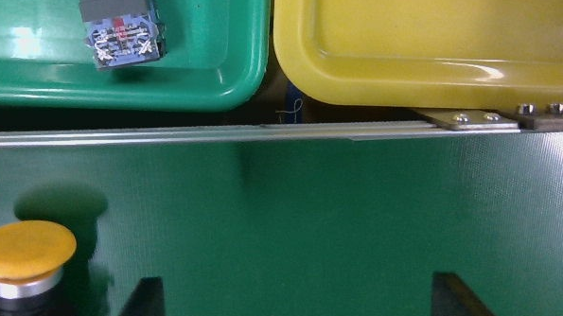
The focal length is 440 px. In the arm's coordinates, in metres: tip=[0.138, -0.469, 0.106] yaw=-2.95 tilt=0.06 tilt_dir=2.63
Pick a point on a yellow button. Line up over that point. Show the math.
Yellow button: at (27, 249)
Where the gripper would land: (283, 238)
Gap right in the image ≈ -0.107 m
Gap up in the image ≈ 0.006 m (as if seen from straight overhead; perspective puts the point's pixel below the landing spot)
Image right, in the arm's axes = (cos(yaw), sin(yaw)) = (cos(-2.95), sin(-2.95)) = (-0.982, -0.190)
Image up, in the arm's axes = (-sin(yaw), cos(yaw)) = (0.190, -0.982)
Move = gap right × image right + gap up × image up = -0.107 × (-0.982, -0.190) + 0.006 × (0.190, -0.982) = (0.106, 0.014) m
Target = tip + move = (0.138, -0.469) + (0.106, 0.014) = (0.244, -0.455) m
Length of the move = √(0.106² + 0.014²) = 0.107 m
Lined up before moving (within 0.02 m)? 0.107 ≥ 0.02, so no
